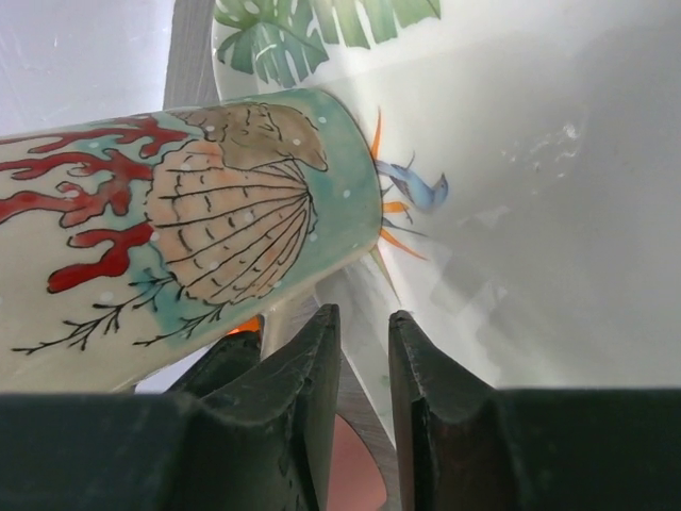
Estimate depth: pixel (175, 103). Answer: 36.9 cm
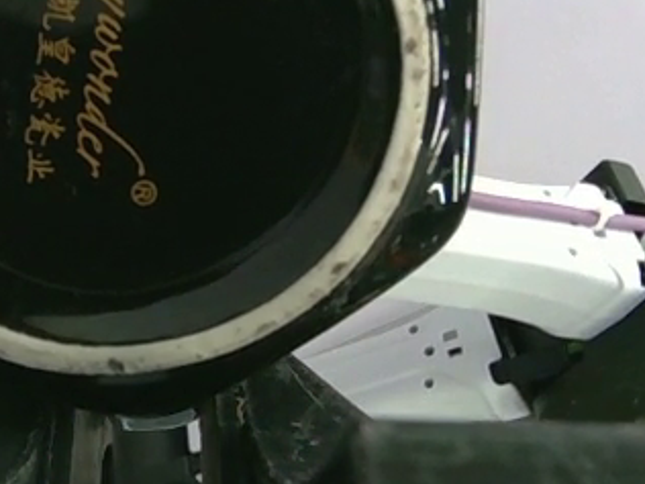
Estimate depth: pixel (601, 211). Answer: 44.5 cm
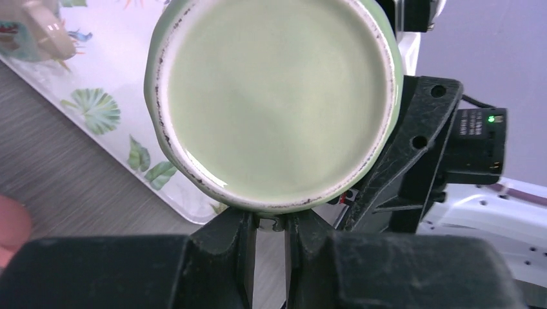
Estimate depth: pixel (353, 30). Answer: 7.3 cm
